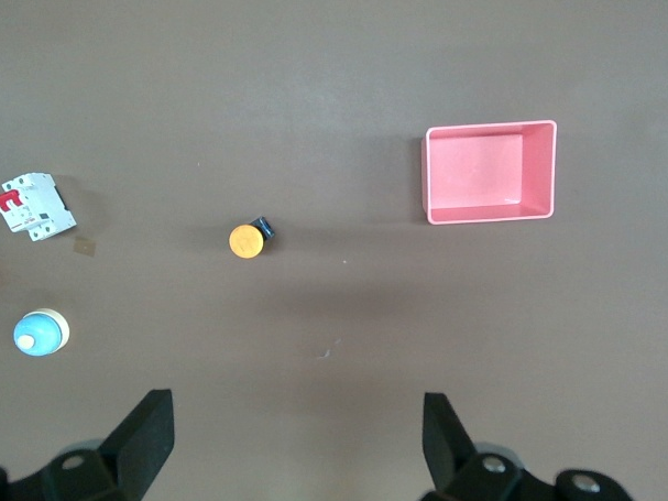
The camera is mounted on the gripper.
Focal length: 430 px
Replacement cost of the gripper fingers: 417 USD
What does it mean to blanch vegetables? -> Boil briefly, then chill in ice water
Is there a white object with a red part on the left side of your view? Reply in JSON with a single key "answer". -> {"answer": "yes"}
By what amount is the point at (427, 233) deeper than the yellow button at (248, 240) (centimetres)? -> 7.7 cm.
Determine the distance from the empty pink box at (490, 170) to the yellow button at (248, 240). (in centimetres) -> 31.8 cm.
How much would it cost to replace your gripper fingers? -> Replacing the gripper fingers would cost 417 USD.
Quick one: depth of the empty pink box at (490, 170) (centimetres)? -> 54.6 cm.
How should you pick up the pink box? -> Grip one of its side walls gently from above so the thin plastic doesn't bend.
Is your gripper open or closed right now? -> Open, fingers wide apart
